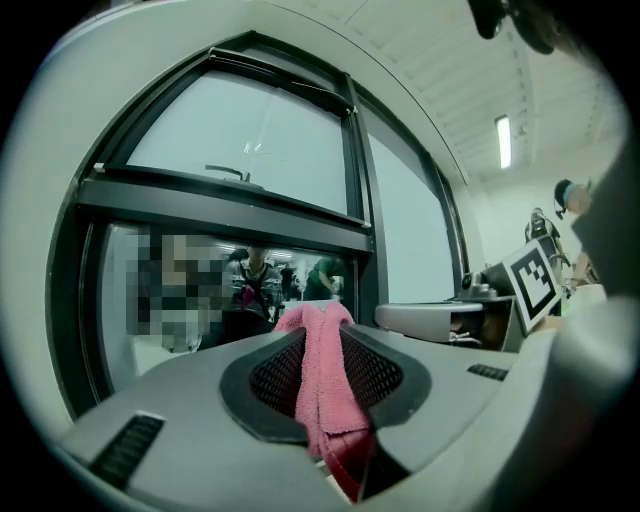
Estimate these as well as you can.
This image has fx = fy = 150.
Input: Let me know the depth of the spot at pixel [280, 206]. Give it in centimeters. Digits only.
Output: 37.4
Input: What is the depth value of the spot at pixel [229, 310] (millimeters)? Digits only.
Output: 345
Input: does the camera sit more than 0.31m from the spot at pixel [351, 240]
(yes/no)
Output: Yes
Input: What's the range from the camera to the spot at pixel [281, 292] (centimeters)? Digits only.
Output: 43.0
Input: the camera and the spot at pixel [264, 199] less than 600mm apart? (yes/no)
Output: Yes
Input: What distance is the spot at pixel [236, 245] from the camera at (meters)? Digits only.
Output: 0.380
